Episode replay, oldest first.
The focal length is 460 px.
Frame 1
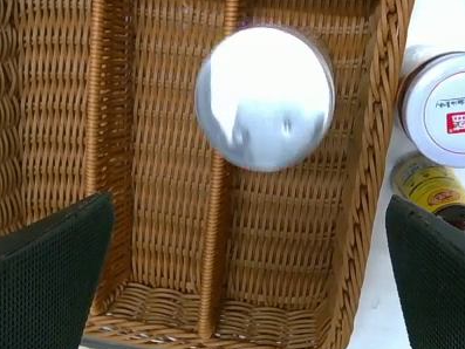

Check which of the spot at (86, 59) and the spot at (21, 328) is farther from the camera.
The spot at (86, 59).
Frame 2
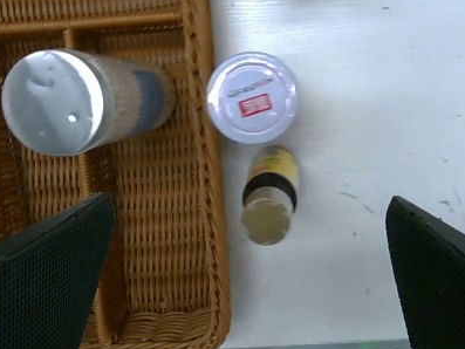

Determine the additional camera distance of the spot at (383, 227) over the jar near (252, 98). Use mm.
102mm.
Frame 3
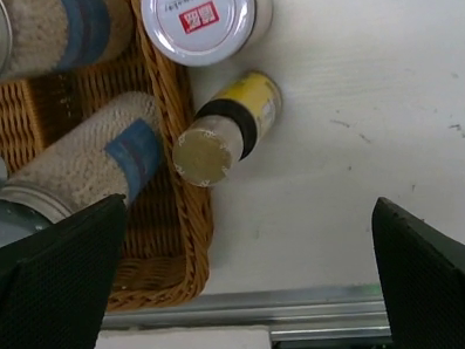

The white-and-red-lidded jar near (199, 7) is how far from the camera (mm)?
243mm.
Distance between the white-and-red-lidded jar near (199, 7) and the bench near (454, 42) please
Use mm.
185mm.
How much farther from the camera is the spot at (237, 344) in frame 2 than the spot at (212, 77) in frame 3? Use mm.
92mm.
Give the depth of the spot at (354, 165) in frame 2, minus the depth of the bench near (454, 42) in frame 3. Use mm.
87mm.
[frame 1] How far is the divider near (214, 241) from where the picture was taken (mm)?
321mm.
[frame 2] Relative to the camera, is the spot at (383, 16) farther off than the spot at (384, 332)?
No.
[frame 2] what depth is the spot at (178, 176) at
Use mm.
408mm.
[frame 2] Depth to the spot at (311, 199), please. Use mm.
405mm.
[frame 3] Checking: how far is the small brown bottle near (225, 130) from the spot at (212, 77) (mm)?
145mm.
